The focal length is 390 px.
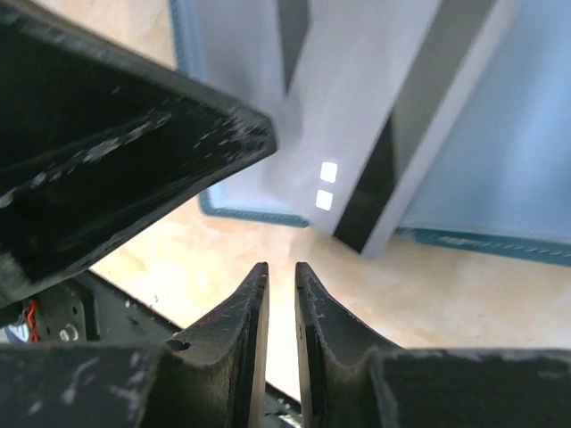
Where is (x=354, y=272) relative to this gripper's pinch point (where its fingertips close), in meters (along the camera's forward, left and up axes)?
(0.002, -0.028, -0.001)

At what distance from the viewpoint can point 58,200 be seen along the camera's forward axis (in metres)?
0.095

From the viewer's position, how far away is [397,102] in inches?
4.52

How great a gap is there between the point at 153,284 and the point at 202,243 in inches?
2.18

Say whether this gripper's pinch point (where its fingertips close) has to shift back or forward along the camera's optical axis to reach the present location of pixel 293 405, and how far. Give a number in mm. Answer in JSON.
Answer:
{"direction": "forward", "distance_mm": 41}

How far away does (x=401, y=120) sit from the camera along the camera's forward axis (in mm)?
116

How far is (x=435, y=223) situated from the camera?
0.122m

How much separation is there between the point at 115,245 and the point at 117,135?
0.029 m

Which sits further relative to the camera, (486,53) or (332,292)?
(332,292)

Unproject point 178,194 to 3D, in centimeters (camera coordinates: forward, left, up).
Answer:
(11.1, 3.1, 0.5)

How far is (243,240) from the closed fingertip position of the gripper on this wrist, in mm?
36

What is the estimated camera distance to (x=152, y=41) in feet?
0.577

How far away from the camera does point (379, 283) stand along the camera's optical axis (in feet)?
0.479

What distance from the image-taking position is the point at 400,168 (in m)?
0.120

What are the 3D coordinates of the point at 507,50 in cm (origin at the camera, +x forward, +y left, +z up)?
(9.7, -5.7, 4.2)

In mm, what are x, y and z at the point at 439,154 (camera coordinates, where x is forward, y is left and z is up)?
(114, -46, 18)

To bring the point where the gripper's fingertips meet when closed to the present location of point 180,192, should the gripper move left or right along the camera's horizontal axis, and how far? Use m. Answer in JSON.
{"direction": "left", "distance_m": 0.029}

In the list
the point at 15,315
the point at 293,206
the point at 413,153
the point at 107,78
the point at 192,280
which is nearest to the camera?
the point at 107,78

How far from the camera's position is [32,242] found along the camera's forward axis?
0.094 meters

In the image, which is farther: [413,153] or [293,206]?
[293,206]

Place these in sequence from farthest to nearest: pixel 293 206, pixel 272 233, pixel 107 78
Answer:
pixel 272 233
pixel 293 206
pixel 107 78

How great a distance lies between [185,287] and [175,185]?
11.4 centimetres

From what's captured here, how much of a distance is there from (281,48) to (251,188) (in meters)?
0.055

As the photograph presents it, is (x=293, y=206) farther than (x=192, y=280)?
No

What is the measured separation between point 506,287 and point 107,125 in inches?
4.96

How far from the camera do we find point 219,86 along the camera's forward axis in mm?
151
